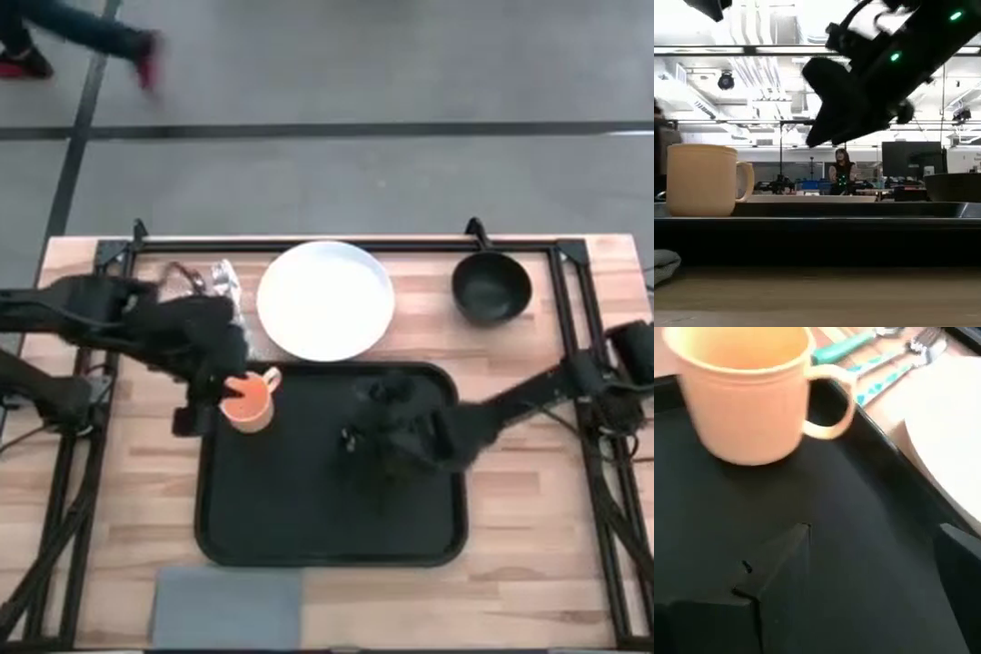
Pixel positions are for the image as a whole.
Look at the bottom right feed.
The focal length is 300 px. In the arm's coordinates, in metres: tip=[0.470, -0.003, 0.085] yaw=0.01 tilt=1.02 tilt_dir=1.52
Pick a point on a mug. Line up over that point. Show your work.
Mug: at (749, 390)
Spot straight below the gripper: (852, 613)
Gap right in the picture ≈ -0.070 m
Gap up in the picture ≈ 0.097 m
Picture right, in the arm's axes = (cos(yaw), sin(yaw)) = (cos(0.01), sin(0.01)) = (1.000, 0.010)
Picture up, in the arm's axes = (-sin(yaw), cos(yaw)) = (-0.010, 1.000)
Move = gap right * picture right + gap up * picture up = -0.070 * (1.000, 0.010) + 0.097 * (-0.010, 1.000) = (-0.071, 0.096) m
Target = tip + move = (0.470, -0.003) + (-0.071, 0.096) = (0.399, 0.093) m
Length of the move = sqrt((-0.071)^2 + 0.096^2) = 0.119 m
Lined up before the move (within 0.02 m)? 0.119 >= 0.02, so no
